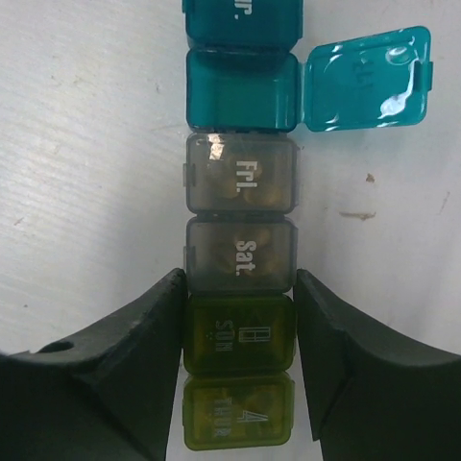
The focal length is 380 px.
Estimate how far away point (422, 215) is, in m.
0.162
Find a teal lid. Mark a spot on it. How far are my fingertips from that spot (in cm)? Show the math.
Where the fingertips would meet: pixel (240, 277), depth ≈ 14.9 cm
Teal lid: pixel (368, 82), depth ≈ 11.5 cm
Forward = object depth - fingertip depth = 11.5 - 14.9 = -3.4 cm
Right of the fingertips ≈ 4.0 cm
Down from the fingertips ≈ -6.5 cm
Distance = √(forward² + right² + down²) = √((-3.4)² + 4.0² + (-6.5)²) = 8.4 cm
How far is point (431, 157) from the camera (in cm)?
16.0
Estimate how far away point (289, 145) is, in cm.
13.1
